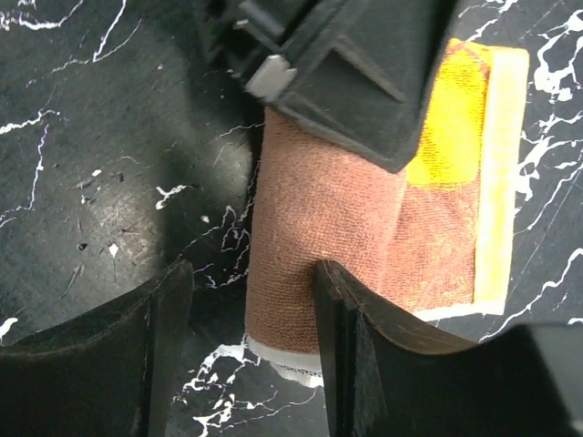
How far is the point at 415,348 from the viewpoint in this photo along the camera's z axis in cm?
6.3

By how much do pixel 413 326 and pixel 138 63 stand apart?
5.85 inches

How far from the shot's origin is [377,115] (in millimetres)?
134

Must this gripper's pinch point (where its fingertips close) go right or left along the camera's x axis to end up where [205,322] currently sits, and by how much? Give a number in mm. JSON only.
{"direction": "left", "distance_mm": 26}

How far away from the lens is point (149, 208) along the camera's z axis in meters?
0.173

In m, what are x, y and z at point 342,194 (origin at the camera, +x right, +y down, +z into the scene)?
(0.019, -0.009, 0.151)

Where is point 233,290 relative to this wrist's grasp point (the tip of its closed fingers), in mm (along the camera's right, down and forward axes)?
(-12, 16, 37)

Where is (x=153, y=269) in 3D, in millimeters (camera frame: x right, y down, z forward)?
(-63, 23, 177)

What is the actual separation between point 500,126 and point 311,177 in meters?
0.094

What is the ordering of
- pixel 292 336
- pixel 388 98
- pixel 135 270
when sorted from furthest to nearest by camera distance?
pixel 135 270
pixel 292 336
pixel 388 98

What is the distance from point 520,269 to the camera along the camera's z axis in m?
0.216

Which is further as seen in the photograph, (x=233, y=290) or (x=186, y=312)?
(x=233, y=290)

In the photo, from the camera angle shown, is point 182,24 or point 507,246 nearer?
point 182,24

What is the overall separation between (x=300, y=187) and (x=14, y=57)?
0.415ft

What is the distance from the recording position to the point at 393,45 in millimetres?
116

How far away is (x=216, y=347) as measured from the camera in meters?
0.188

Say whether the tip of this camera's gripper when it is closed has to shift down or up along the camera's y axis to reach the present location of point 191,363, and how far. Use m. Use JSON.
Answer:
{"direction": "down", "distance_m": 0.051}

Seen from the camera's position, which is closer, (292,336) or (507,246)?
(292,336)

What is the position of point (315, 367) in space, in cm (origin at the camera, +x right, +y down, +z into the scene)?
(0.9, 5.8, 15.5)

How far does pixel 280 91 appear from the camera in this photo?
9.6 cm

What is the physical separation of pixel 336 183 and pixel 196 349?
0.344ft

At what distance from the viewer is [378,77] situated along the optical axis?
121mm

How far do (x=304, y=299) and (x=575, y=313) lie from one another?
17.4 centimetres

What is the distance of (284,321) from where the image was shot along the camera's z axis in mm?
153

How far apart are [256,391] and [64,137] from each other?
5.81 inches

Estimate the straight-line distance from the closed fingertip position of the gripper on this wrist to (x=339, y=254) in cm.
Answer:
3.4

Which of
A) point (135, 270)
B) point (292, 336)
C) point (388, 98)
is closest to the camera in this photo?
point (388, 98)
